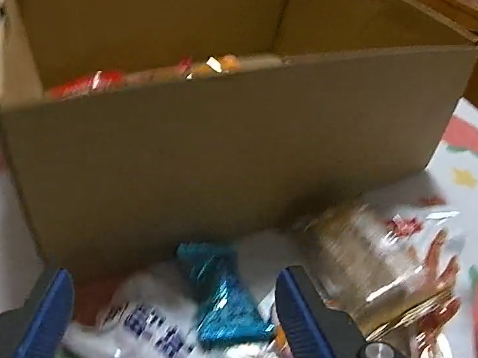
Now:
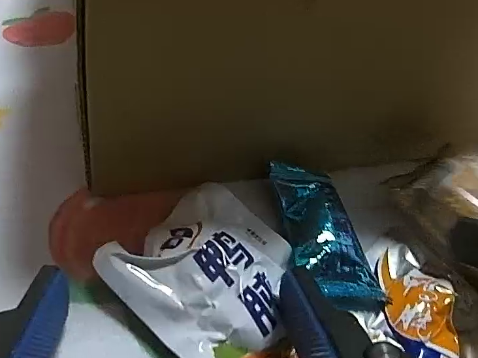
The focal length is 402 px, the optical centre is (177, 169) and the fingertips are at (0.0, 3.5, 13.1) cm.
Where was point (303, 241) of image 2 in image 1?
[206, 299]
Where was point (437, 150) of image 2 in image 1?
[336, 196]
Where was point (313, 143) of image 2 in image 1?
[222, 221]
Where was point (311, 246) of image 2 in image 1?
[210, 303]
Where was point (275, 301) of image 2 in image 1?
[184, 344]
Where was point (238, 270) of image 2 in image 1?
[153, 328]
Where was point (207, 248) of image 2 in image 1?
[133, 316]
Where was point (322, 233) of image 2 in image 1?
[218, 293]
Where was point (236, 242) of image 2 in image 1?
[153, 308]
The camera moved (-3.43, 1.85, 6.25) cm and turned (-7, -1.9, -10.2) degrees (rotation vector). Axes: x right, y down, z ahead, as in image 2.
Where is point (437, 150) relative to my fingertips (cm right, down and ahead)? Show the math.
In image 1: (336, 196)
Lens distortion: too large to triangulate
Depth by eye ≈ 19.0 cm
Right of the camera ≈ 14.5 cm
Down from the camera ≈ -1.1 cm
From the fingertips = (right, down, depth) − fingertips = (14.5, -1.1, 19.0) − (0.0, 3.5, 13.1) = (14.5, -4.6, 5.9) cm
Between the fingers? no
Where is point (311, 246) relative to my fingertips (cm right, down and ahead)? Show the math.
In image 1: (210, 303)
Lens distortion: small
Corrected for the turn = (210, 303) rotated by (7, 1.9, 10.2) degrees = (203, 256)
Shift in x = 203 − 311 = -108 px
Pixels from centre = 203 − 177 = 26 px
Depth = (focal length × move right − pixels from centre × move ahead) ÷ shift = (402 × (-3.43) − 26 × 6.25) ÷ (-108) = (-1378.86 − 162.5) ÷ (-108) = -1541.36 ÷ (-108) = 14.3 cm
Right of the camera ≈ 5.0 cm
Down from the camera ≈ 2.9 cm
From the fingertips = (right, down, depth) − fingertips = (5.0, 2.9, 14.3) − (0.0, 3.5, 13.1) = (5.0, -0.6, 1.2) cm
Between the fingers? no
